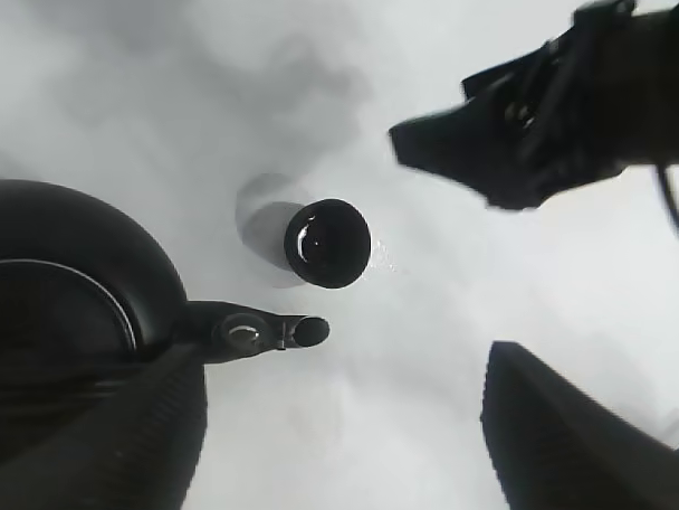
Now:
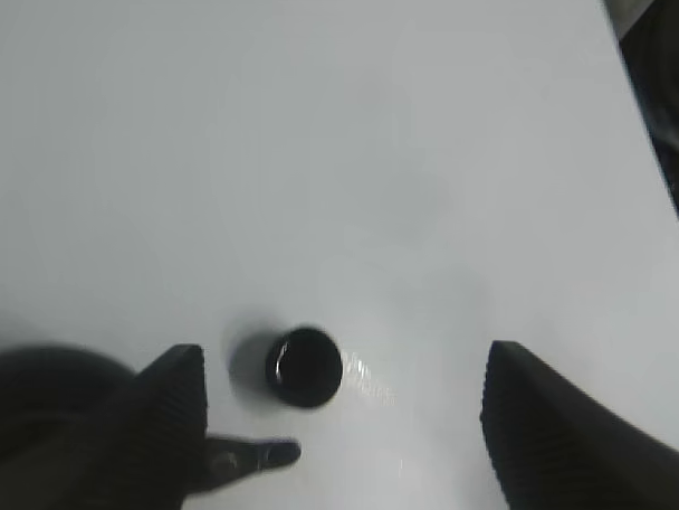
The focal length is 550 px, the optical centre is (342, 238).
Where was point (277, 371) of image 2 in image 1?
[298, 244]
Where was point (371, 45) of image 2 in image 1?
out of view
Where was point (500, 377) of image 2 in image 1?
on the gripper
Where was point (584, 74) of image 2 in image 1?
out of view
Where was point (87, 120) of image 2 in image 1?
out of view
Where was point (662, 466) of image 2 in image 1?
on the gripper
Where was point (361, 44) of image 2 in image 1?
out of view
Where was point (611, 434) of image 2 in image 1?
on the gripper
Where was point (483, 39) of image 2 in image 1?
out of view
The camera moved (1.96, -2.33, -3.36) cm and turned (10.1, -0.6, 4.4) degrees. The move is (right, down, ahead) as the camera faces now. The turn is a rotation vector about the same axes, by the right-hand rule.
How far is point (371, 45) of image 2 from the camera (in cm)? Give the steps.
Same point in image 1: out of view, so can't triangulate
Depth by eye ≈ 45.9 cm
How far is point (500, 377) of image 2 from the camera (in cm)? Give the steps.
Same point in image 1: it moves with the camera, so can't triangulate
Depth by eye ≈ 11.0 cm
